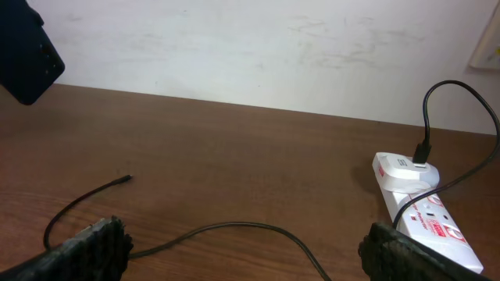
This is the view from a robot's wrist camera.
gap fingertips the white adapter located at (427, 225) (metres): 0.29
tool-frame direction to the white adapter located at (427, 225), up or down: down
